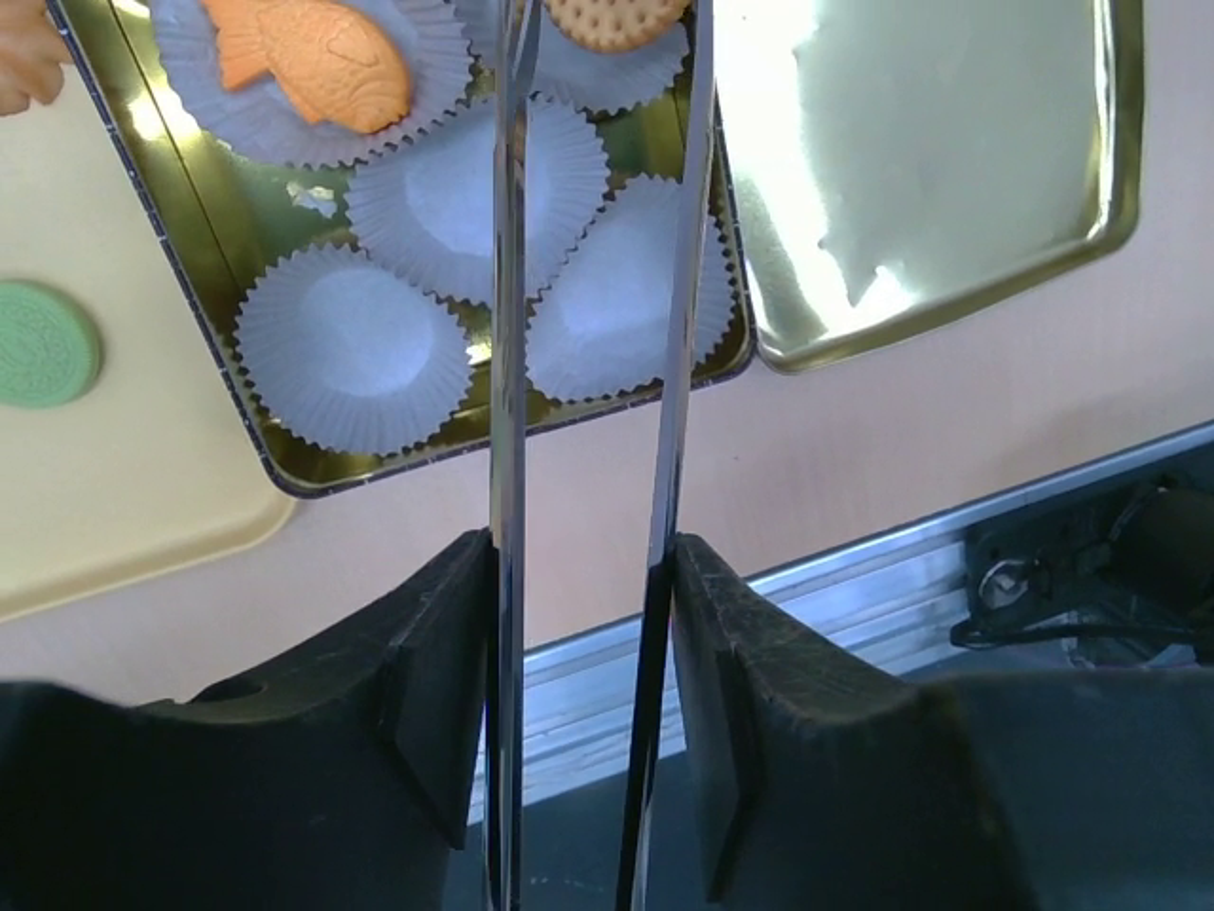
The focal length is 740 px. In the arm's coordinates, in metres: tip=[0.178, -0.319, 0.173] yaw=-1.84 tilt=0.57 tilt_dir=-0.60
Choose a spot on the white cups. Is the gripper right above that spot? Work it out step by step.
White cups: at (357, 346)
Going straight down, the gripper lands at: (521, 389)
Error right in the picture ≈ -0.056 m
Error up in the picture ≈ 0.018 m
Picture right, in the arm's axes = (cos(yaw), sin(yaw)) = (cos(-1.84), sin(-1.84)) = (-0.266, -0.964)
Picture up, in the arm's axes = (-sin(yaw), cos(yaw)) = (0.964, -0.266)
Move = error right · picture right + error up · picture up = -0.056 · (-0.266, -0.964) + 0.018 · (0.964, -0.266) = (0.032, 0.049) m
Target = tip + move = (0.178, -0.319) + (0.032, 0.049) = (0.210, -0.270) m
Distance to move = √(0.032² + 0.049²) = 0.059 m
Lined up (within 0.02 m)? 0.059 ≥ 0.02, so no
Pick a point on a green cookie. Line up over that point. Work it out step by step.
Green cookie: at (42, 342)
Going straight down, the gripper lands at: (521, 389)
Error right in the picture ≈ -0.160 m
Error up in the picture ≈ 0.021 m
Picture right, in the arm's axes = (cos(yaw), sin(yaw)) = (cos(-1.84), sin(-1.84)) = (-0.266, -0.964)
Picture up, in the arm's axes = (-sin(yaw), cos(yaw)) = (0.964, -0.266)
Move = error right · picture right + error up · picture up = -0.160 · (-0.266, -0.964) + 0.021 · (0.964, -0.266) = (0.063, 0.149) m
Target = tip + move = (0.178, -0.319) + (0.063, 0.149) = (0.241, -0.170) m
Distance to move = √(0.063² + 0.149²) = 0.162 m
Lined up before moving (within 0.02 m)? 0.162 ≥ 0.02, so no
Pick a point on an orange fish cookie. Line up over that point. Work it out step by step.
Orange fish cookie: at (313, 61)
Going straight down, the gripper lands at: (521, 389)
Error right in the picture ≈ -0.058 m
Error up in the picture ≈ 0.105 m
Picture right, in the arm's axes = (cos(yaw), sin(yaw)) = (cos(-1.84), sin(-1.84)) = (-0.266, -0.964)
Picture up, in the arm's axes = (-sin(yaw), cos(yaw)) = (0.964, -0.266)
Move = error right · picture right + error up · picture up = -0.058 · (-0.266, -0.964) + 0.105 · (0.964, -0.266) = (0.117, 0.028) m
Target = tip + move = (0.178, -0.319) + (0.117, 0.028) = (0.295, -0.291) m
Distance to move = √(0.117² + 0.028²) = 0.120 m
Lined up before moving (within 0.02 m)? 0.120 ≥ 0.02, so no
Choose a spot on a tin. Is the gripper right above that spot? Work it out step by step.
Tin: at (213, 230)
Going straight down, the gripper lands at: (521, 389)
Error right in the picture ≈ -0.092 m
Error up in the picture ≈ 0.058 m
Picture right, in the arm's axes = (cos(yaw), sin(yaw)) = (cos(-1.84), sin(-1.84)) = (-0.266, -0.964)
Picture up, in the arm's axes = (-sin(yaw), cos(yaw)) = (0.964, -0.266)
Move = error right · picture right + error up · picture up = -0.092 · (-0.266, -0.964) + 0.058 · (0.964, -0.266) = (0.080, 0.073) m
Target = tip + move = (0.178, -0.319) + (0.080, 0.073) = (0.258, -0.246) m
Distance to move = √(0.080² + 0.073²) = 0.108 m
Lined up (within 0.02 m)? 0.108 ≥ 0.02, so no
